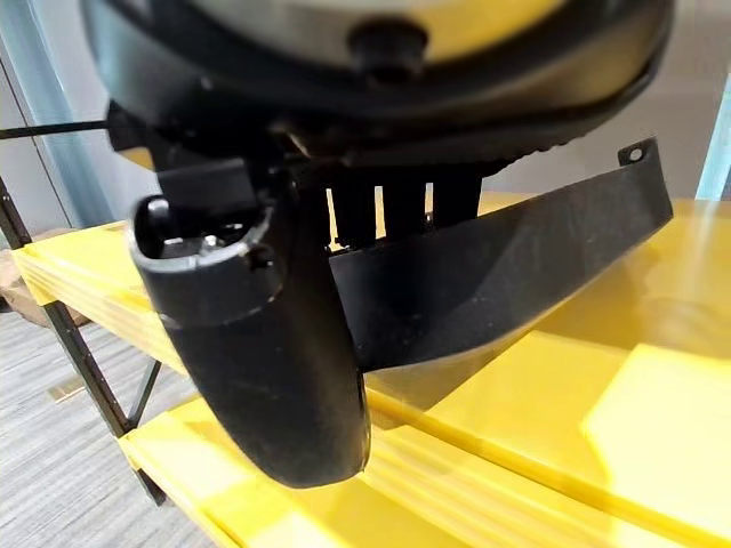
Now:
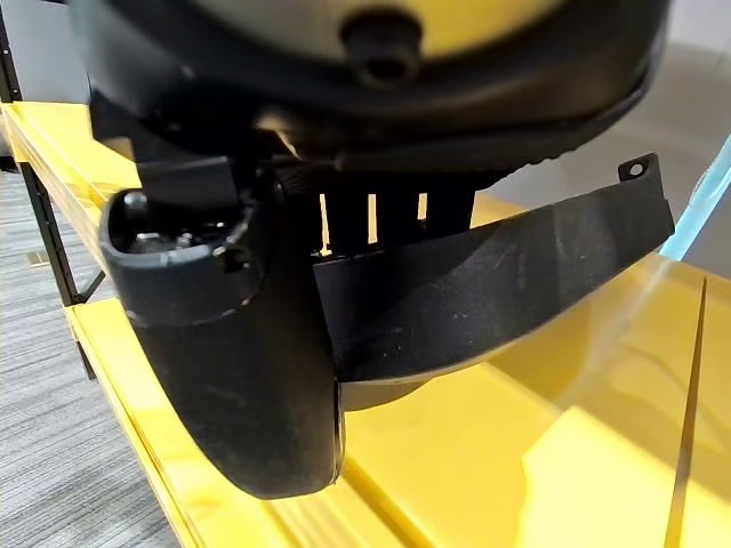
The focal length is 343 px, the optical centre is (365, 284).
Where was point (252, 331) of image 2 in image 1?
on the gripper
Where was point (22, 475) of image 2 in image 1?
out of view
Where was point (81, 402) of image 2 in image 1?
[158, 534]
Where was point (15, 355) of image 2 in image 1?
[72, 504]
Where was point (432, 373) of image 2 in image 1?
moved
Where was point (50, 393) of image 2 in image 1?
[122, 533]
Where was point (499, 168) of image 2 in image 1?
on the gripper
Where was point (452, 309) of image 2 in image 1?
moved
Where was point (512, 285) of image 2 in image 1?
moved
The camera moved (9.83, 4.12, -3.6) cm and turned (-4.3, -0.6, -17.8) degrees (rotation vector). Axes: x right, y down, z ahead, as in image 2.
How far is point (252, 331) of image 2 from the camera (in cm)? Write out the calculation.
Same point in image 1: it moves with the camera, so can't triangulate
Depth ≈ 6.3 cm
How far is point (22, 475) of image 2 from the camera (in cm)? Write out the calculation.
Same point in image 1: out of view, so can't triangulate
Depth ≈ 66.8 cm
